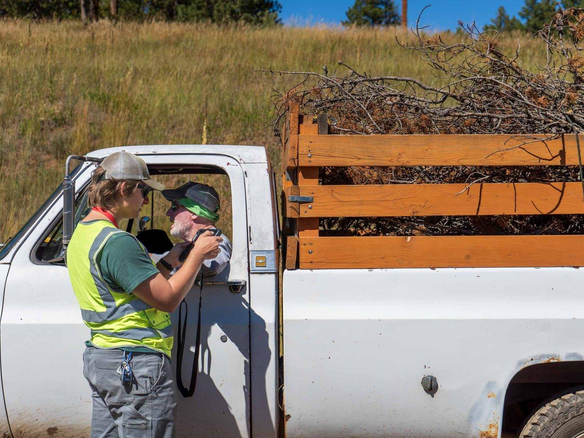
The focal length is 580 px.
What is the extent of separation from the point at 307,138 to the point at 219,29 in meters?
15.7

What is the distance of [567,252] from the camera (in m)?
2.62

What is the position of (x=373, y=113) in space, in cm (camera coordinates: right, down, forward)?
(50, -65, 354)

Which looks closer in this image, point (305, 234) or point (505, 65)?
point (305, 234)

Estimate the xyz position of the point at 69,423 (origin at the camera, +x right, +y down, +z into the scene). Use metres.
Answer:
(-1.03, 0.95, 2.71)

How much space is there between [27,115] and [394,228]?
965cm

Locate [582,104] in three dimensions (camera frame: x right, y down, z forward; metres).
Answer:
(1.75, -0.69, 3.46)

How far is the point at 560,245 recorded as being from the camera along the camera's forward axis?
2.61 m

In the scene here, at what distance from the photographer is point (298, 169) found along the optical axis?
9.00 feet

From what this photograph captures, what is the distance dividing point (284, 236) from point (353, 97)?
0.95 metres

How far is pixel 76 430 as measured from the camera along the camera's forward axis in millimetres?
2721

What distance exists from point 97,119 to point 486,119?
897 cm

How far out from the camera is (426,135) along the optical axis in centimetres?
268

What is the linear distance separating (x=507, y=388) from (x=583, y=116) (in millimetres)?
1610

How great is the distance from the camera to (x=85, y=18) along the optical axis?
2148cm

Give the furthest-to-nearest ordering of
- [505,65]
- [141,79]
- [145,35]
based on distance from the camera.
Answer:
[145,35]
[141,79]
[505,65]

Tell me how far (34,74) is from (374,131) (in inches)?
420

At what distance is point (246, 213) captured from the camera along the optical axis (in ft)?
9.24

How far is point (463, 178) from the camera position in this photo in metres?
3.17

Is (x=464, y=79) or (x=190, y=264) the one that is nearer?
(x=190, y=264)

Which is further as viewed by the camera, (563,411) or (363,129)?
(363,129)

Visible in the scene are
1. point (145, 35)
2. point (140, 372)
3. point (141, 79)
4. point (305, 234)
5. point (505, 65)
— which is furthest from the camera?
point (145, 35)

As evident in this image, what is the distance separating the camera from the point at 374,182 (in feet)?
10.8
